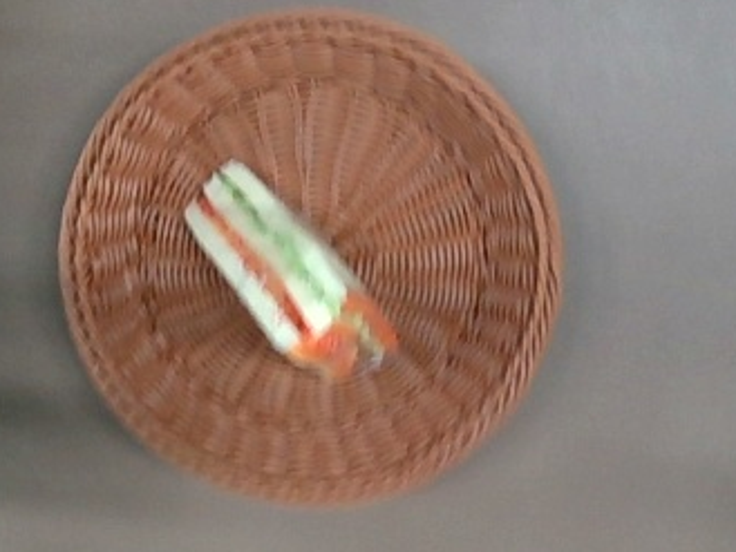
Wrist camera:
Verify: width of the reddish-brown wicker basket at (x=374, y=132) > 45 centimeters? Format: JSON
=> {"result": false}
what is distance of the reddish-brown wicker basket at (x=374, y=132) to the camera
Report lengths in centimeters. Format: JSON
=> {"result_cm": 52.9}
